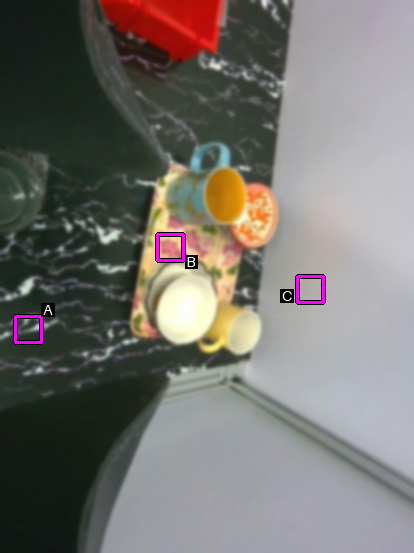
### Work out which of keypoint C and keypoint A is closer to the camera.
Keypoint A.

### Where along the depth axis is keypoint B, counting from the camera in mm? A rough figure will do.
598 mm.

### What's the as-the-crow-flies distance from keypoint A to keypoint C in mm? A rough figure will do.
494 mm.

